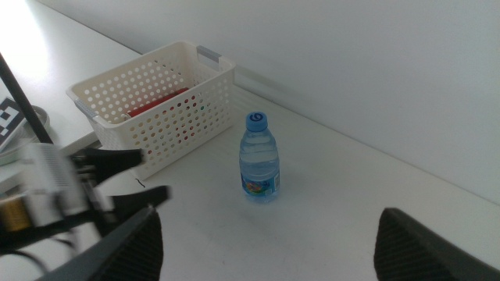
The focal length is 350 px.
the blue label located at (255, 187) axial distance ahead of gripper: 40.7 cm
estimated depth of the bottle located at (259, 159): 53.3 cm
